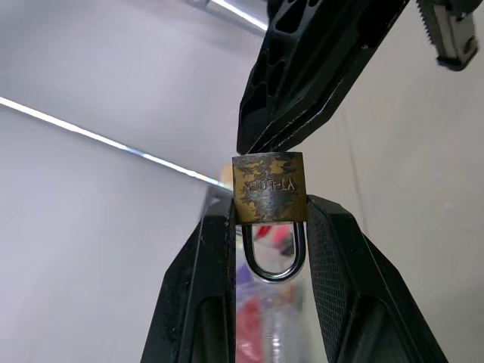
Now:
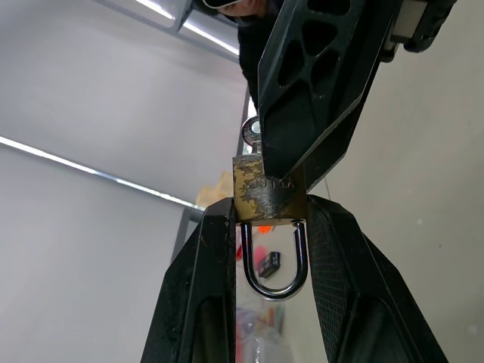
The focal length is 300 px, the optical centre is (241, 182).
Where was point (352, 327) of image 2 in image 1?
on the gripper
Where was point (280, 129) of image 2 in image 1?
moved
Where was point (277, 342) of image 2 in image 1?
[295, 319]
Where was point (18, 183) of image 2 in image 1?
[53, 157]
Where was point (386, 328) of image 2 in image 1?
on the gripper
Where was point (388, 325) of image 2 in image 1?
on the gripper
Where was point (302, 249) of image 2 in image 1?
on the gripper
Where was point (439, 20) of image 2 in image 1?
on the gripper
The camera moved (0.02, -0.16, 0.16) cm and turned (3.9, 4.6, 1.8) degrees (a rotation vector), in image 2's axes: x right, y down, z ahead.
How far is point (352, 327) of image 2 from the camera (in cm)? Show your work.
Match in image 1: it moves with the camera, so can't triangulate
Estimated depth ≈ 6.2 cm
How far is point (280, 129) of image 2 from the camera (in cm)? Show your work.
Match in image 1: it moved, so can't triangulate
Estimated depth ≈ 8.3 cm
